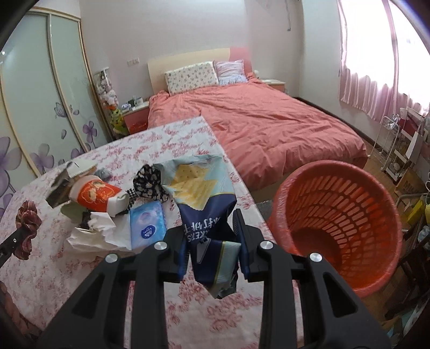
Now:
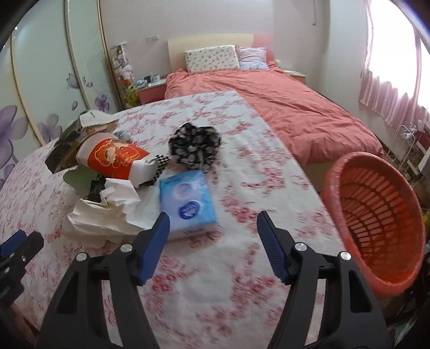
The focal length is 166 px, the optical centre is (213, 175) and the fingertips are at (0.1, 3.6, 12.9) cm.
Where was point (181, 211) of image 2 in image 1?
[142, 232]
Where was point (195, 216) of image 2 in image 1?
[151, 236]
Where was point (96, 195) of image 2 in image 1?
[86, 224]
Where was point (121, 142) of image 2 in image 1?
[100, 182]
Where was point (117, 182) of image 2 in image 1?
[98, 215]
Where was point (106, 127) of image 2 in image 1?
[88, 172]
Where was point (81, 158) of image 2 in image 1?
[72, 197]
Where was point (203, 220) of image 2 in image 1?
[156, 238]
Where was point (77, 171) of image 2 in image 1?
[71, 205]
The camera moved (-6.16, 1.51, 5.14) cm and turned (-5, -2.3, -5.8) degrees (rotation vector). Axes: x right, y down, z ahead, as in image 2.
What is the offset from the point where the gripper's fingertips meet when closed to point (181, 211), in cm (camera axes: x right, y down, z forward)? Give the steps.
In image 1: (142, 232)
Lens distortion: too large to triangulate
Depth ≈ 15.5 cm
Right of the camera ≈ -3.2 cm
Down from the camera ≈ 3.4 cm
From the fingertips = (right, down, depth) − fingertips = (-3.2, 3.4, 15.5) − (0.1, 3.6, 12.9) = (-3.3, -0.2, 2.6) cm
Would the fingertips close on that exact spot? no
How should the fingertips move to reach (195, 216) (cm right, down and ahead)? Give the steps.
In image 1: (151, 236)
Lens distortion: too large to triangulate
Depth ≈ 15.1 cm
Right of the camera ≈ -1.8 cm
Down from the camera ≈ 3.9 cm
From the fingertips = (right, down, depth) − fingertips = (-1.8, 3.9, 15.1) − (0.1, 3.6, 12.9) = (-1.9, 0.3, 2.2) cm
Would the fingertips close on that exact spot? no
